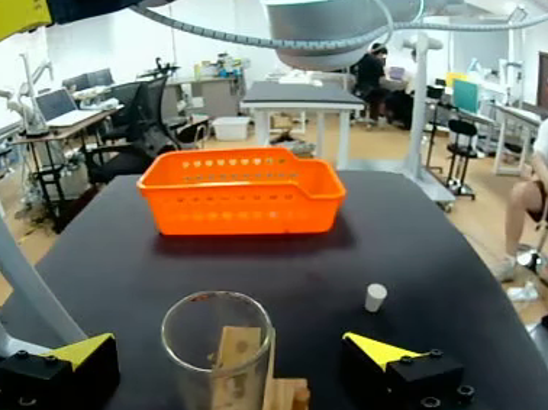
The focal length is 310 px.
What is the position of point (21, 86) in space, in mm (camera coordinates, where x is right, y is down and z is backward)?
(-2420, -1263, -2109)

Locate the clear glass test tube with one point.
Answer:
[215,402]

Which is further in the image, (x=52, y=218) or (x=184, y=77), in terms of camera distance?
(x=184, y=77)

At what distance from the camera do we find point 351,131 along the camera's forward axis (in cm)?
411.2

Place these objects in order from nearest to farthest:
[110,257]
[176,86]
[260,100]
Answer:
[110,257], [260,100], [176,86]

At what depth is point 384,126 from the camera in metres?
4.528

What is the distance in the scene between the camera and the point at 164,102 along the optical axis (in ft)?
11.834

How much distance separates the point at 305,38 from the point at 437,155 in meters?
3.636

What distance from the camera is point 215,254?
0.408 metres

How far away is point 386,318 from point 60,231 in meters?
2.233

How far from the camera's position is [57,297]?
311 millimetres

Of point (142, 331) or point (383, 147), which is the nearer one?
point (142, 331)

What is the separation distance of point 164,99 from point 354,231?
3737 mm

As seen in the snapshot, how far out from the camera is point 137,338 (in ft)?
0.901

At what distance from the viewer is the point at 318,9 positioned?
23.3 centimetres

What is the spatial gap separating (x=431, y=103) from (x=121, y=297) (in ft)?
8.889

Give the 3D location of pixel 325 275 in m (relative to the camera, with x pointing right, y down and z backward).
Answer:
(0.066, 0.087, -0.374)

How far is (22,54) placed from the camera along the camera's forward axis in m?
1.859
